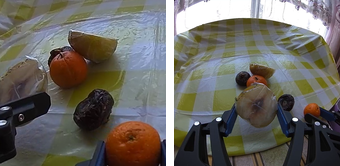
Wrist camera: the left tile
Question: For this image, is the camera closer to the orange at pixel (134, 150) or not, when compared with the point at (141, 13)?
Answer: Yes

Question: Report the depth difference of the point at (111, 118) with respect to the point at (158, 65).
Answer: About -32 mm

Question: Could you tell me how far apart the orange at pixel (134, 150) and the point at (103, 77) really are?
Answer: About 130 mm

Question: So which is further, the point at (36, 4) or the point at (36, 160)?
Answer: The point at (36, 4)

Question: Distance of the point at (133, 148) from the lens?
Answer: About 98 mm

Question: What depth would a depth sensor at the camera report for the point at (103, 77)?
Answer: About 220 mm

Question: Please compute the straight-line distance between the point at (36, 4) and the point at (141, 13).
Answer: About 379 mm

